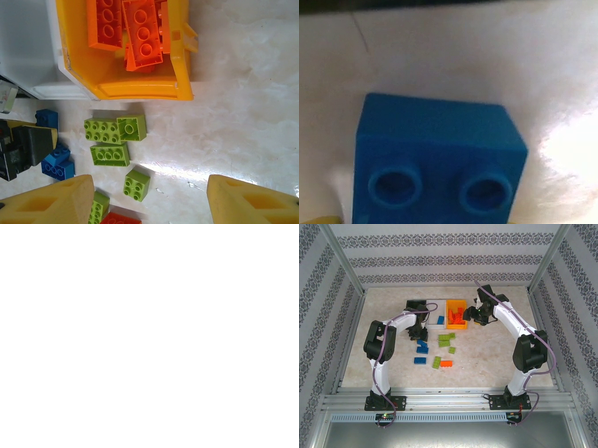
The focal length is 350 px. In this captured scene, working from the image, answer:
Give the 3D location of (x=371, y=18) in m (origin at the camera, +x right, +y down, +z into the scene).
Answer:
(-0.016, -0.019, 0.070)

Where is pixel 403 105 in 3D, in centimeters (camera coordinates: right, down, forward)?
(-1.0, -0.1, 7.4)

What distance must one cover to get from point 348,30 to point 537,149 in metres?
0.053

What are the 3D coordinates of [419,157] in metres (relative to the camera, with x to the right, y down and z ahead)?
(-0.005, 0.008, 0.063)

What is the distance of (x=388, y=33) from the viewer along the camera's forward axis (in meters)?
0.071

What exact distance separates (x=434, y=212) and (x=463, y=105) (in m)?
0.024

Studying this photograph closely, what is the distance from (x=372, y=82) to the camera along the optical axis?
0.249 feet

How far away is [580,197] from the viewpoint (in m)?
0.096

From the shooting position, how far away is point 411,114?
0.231 ft

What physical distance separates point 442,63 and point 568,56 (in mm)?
27

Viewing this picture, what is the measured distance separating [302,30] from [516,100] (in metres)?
0.049

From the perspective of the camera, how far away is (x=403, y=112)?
7.1 cm

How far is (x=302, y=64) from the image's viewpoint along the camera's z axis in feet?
0.237

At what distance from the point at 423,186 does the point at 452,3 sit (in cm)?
3.6

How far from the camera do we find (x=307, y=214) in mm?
90

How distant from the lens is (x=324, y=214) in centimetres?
9.1

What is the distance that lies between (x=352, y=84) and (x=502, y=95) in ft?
0.111

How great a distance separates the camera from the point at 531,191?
0.308ft
